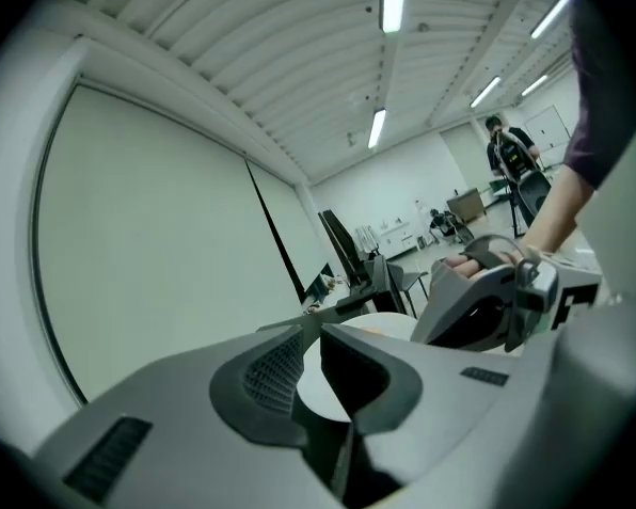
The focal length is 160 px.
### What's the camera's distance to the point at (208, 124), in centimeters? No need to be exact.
The camera is 103 centimeters from the point at (208, 124).

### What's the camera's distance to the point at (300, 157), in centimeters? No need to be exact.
The camera is 297 centimeters from the point at (300, 157).

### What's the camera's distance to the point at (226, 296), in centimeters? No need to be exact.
The camera is 86 centimeters from the point at (226, 296).

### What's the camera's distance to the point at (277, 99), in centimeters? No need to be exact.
The camera is 141 centimeters from the point at (277, 99).

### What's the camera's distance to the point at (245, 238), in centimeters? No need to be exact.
The camera is 125 centimeters from the point at (245, 238).

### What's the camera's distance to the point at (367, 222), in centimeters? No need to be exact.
The camera is 410 centimeters from the point at (367, 222).

